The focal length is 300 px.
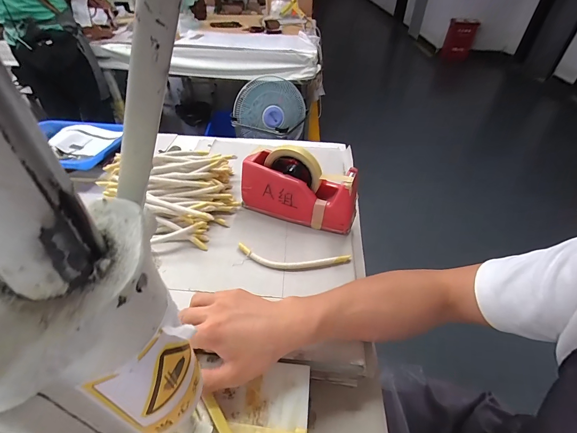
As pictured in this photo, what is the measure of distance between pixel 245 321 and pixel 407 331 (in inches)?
7.94

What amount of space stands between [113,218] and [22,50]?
1812mm

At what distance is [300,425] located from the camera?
1.004ft

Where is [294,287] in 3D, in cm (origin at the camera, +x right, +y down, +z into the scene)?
(0.9, 10.3, 43.0)

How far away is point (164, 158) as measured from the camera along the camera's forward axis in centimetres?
53.9

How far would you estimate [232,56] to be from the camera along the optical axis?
1.63 metres

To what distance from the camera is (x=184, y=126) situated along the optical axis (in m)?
2.06

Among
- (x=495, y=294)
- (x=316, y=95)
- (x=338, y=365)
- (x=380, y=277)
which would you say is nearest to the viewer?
(x=495, y=294)

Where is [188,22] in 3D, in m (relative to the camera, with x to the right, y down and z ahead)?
(-0.626, -1.209, 1.854)

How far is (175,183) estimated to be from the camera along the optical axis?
517 millimetres

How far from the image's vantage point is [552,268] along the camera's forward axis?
0.957 feet

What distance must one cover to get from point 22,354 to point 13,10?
5.983ft

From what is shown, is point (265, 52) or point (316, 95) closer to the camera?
point (265, 52)

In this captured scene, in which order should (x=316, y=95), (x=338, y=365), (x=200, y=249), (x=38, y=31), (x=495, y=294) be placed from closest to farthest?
(x=495, y=294) → (x=338, y=365) → (x=200, y=249) → (x=38, y=31) → (x=316, y=95)

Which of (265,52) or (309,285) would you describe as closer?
(309,285)

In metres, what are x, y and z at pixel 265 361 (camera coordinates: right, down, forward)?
(-0.024, 0.149, 0.306)

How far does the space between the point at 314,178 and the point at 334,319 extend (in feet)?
0.77

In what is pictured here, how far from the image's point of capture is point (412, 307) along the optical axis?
365 mm

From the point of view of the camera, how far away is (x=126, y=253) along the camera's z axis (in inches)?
4.67

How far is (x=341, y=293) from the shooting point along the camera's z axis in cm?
36.7

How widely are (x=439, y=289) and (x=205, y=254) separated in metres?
0.34

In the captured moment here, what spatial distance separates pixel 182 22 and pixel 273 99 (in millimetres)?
844

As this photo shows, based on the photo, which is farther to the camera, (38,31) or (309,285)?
(38,31)
